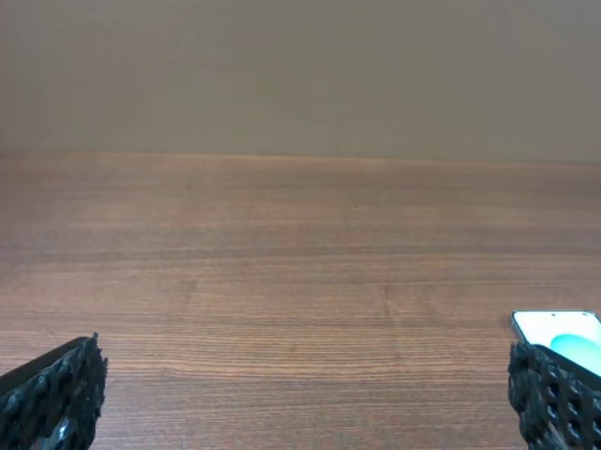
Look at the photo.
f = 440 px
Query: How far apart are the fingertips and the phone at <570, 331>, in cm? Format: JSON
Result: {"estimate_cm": 31.6}
